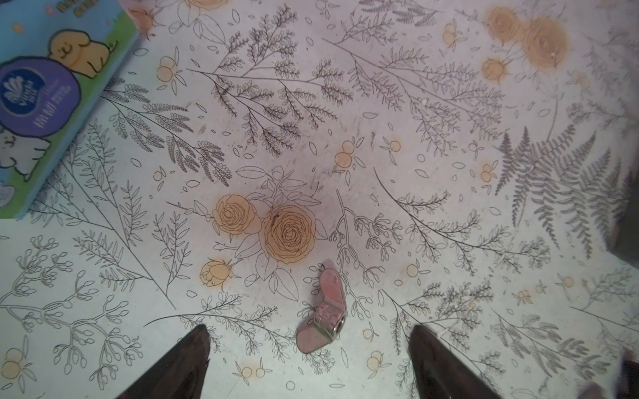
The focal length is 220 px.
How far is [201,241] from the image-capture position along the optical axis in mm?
157

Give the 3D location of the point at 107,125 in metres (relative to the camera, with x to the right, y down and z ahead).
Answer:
(-0.140, -0.054, 0.154)

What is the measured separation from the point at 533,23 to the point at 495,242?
0.590 ft

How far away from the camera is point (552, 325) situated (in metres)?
0.181

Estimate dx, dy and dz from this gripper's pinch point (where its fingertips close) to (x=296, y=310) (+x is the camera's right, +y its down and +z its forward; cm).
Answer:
(-0.9, 1.7, 6.7)

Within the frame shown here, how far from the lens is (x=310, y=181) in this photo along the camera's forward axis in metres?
0.167

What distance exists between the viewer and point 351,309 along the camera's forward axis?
0.543ft

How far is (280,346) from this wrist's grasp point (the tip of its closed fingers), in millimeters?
79

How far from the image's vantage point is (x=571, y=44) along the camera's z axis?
0.195m

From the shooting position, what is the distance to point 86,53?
0.128 meters

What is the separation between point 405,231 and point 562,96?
0.178 metres

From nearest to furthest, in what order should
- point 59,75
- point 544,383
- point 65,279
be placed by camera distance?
point 59,75, point 65,279, point 544,383

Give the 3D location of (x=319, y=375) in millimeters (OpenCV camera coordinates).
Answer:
(7, 111, 161)

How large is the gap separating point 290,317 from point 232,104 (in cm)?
15.0

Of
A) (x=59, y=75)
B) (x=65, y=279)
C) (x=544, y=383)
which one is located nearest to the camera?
(x=59, y=75)

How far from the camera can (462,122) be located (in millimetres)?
181

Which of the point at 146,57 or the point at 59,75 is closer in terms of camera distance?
the point at 59,75

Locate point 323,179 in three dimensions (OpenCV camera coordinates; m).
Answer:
(0.010, -0.020, 0.168)

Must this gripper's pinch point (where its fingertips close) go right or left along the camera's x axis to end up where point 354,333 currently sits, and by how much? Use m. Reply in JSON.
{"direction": "right", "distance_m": 0.033}

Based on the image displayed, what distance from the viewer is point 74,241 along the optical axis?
14.9cm

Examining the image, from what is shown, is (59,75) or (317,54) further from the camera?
(317,54)

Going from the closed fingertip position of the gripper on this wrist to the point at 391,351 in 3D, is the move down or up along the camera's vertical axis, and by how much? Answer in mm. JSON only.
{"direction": "down", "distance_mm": 48}

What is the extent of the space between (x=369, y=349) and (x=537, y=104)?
9.19 inches

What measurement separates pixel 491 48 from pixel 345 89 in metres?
0.131

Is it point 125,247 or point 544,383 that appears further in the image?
point 544,383

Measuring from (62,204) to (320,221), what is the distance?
174 millimetres

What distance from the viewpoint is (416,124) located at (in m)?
0.177
